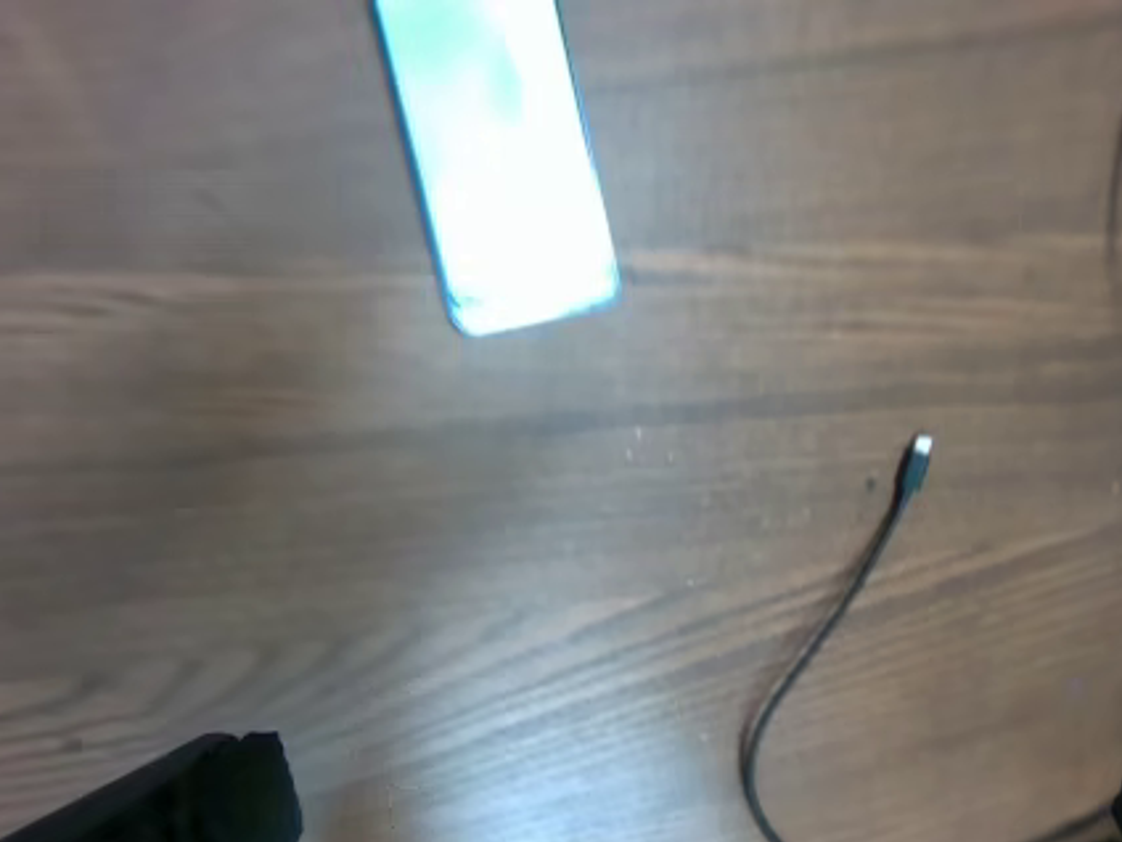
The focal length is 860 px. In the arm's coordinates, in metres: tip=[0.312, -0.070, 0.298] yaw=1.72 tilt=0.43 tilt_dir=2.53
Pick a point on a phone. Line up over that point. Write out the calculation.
Phone: pixel (477, 56)
Going straight down, the gripper lands at: (465, 456)
Gap right in the picture ≈ 0.007 m
Gap up in the picture ≈ 0.165 m
Picture right, in the arm's axes = (cos(yaw), sin(yaw)) = (cos(1.72), sin(1.72)) = (-0.149, 0.989)
Picture up, in the arm's axes = (-sin(yaw), cos(yaw)) = (-0.989, -0.149)
Move = gap right × picture right + gap up × picture up = 0.007 × (-0.149, 0.989) + 0.165 × (-0.989, -0.149) = (-0.164, -0.018) m
Target = tip + move = (0.312, -0.070) + (-0.164, -0.018) = (0.148, -0.088) m
Distance to move = √((-0.164)² + (-0.018)²) = 0.165 m
Already lined up (within 0.02 m)? 0.165 ≥ 0.02, so no
